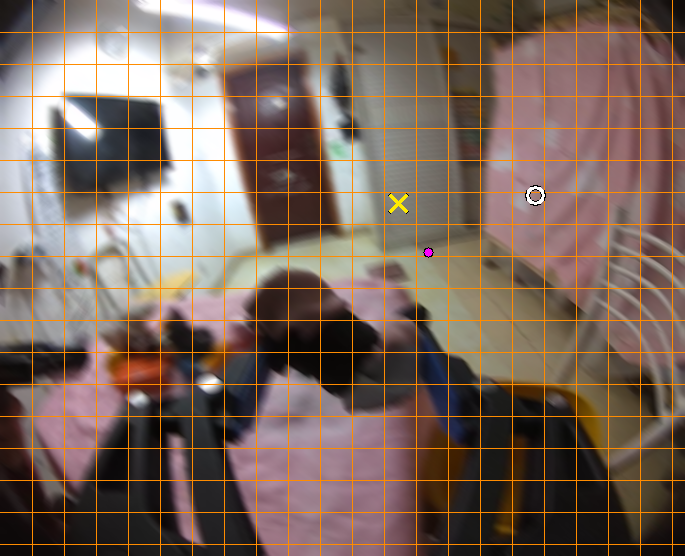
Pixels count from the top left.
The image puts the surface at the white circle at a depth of 107.1 cm.
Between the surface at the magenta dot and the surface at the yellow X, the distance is 46.6 cm.
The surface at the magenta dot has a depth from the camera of 209.0 cm.
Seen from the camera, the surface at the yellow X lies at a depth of 204.9 cm.
